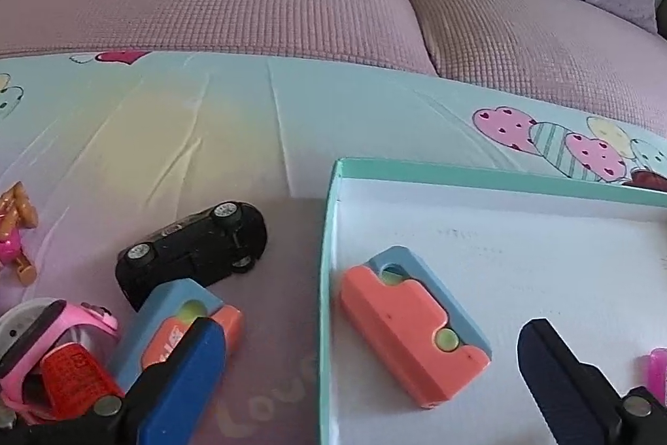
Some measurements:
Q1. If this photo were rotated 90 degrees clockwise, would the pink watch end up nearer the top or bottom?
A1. Top.

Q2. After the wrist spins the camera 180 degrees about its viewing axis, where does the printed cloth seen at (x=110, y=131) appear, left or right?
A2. Right.

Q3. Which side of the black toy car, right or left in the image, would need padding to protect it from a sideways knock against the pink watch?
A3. Left.

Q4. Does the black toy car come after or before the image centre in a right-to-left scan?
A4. After.

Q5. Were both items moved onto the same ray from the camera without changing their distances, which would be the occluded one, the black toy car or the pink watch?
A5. The black toy car.

